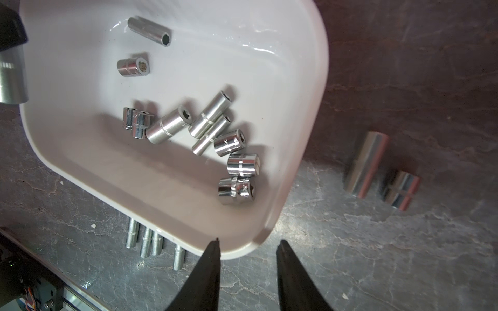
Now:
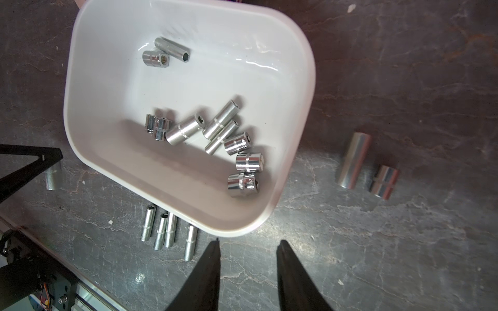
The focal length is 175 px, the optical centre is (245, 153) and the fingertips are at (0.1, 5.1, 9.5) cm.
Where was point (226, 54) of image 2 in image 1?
[213, 35]
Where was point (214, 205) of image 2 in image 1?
[203, 214]
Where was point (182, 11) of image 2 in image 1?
out of view
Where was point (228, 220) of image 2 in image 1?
[218, 232]
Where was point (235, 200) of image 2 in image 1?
[227, 208]
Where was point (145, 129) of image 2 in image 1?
[123, 125]
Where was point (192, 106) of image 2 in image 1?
[176, 97]
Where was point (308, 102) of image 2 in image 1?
[318, 94]
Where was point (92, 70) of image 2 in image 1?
[53, 55]
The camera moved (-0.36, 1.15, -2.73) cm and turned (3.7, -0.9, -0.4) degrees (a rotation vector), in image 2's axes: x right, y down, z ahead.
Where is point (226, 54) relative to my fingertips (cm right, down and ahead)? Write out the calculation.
In image 1: (213, 35)
Lens distortion: small
Without the rotation = (213, 35) rotated by (-3.7, 0.9, 0.4) degrees = (218, 51)
Shift in x = 218 - 226 = -8 px, too small to triangulate
Estimated depth ≈ 19.2 cm
Right of the camera ≈ -2.2 cm
Down from the camera ≈ -10.1 cm
Offset = (right, down, depth) - fingertips = (-2.2, -10.1, 19.2) - (0.1, 5.1, 9.5) = (-2.3, -15.2, 9.7) cm
Between the fingers? no
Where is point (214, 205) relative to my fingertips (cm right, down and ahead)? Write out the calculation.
In image 1: (203, 214)
Lens distortion: small
Without the rotation = (203, 214) rotated by (-3.7, 0.9, 0.4) degrees = (204, 226)
Shift in y = 226 - 205 = 21 px
Pixels from centre = 226 - 153 = 73 px
Depth = (focal length · move down - pixels from centre · move ahead) / shift = (175 · 1.15 - 73 · (-2.73)) / 21 = (201.25 - (-199.29)) / 21 = 400.54 / 21 = 19.1 cm
Right of the camera ≈ -3.3 cm
Down from the camera ≈ 5.3 cm
Offset = (right, down, depth) - fingertips = (-3.3, 5.3, 19.1) - (0.1, 5.1, 9.5) = (-3.4, 0.2, 9.6) cm
Between the fingers? no
